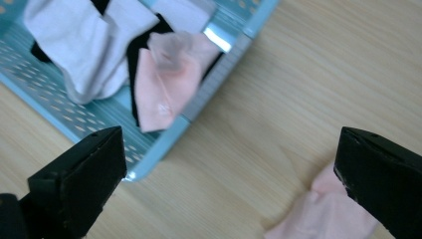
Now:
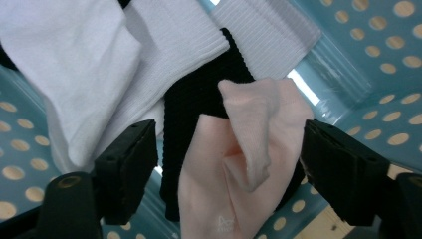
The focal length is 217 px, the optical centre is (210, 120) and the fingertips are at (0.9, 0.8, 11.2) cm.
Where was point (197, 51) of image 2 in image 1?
[139, 24]
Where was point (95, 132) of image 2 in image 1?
[89, 74]
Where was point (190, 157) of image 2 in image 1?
[138, 73]
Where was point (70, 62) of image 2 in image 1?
[74, 46]
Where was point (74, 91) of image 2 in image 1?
[77, 59]
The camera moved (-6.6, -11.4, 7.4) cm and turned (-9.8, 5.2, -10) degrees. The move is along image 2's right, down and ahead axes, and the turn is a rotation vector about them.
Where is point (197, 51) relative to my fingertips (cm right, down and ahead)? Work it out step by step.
In image 1: (139, 24)
Lens distortion: small
With the camera's turn undone = (139, 24) rotated by (9.8, -5.2, 10) degrees = (132, -44)
Disparity in y = -44 − 51 = -95 px
Pixels from centre = -44 − 120 = -164 px
Depth = (focal length × move down − pixels from centre × move ahead) / disparity = (217 × (-11.4) − (-164) × 7.4) / (-95) = (-2473.8 − (-1213.6)) / (-95) = -1260.2 / (-95) = 13.3 cm
Right of the camera = (x − centre x) × depth / focal length = (197 − 210) × 13.3 / 217 = -0.8 cm
Down from the camera = (y − centre y) × depth / focal length = (51 − 120) × 13.3 / 217 = -4.2 cm
From the fingertips = (right, down, depth) − fingertips = (-0.8, -4.2, 13.3) − (0.9, 0.8, 11.2) = (-1.7, -5.0, 2.1) cm
Between the fingers? no
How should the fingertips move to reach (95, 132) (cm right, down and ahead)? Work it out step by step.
In image 1: (89, 74)
Lens distortion: small
With the camera's turn undone = (89, 74) rotated by (9.8, -5.2, 10) degrees = (68, 4)
Disparity in y = 4 − 132 = -128 px
Pixels from centre = 4 − 120 = -116 px
Depth = (focal length × move down − pixels from centre × move ahead) / disparity = (217 × (-11.4) − (-116) × 7.4) / (-128) = (-2473.8 − (-858.4)) / (-128) = -1615.4 / (-128) = 12.6 cm
Right of the camera = (x − centre x) × depth / focal length = (95 − 210) × 12.6 / 217 = -6.7 cm
Down from the camera = (y − centre y) × depth / focal length = (132 − 120) × 12.6 / 217 = 0.7 cm
From the fingertips = (right, down, depth) − fingertips = (-6.7, 0.7, 12.6) − (0.9, 0.8, 11.2) = (-7.6, -0.1, 1.4) cm
Between the fingers? no
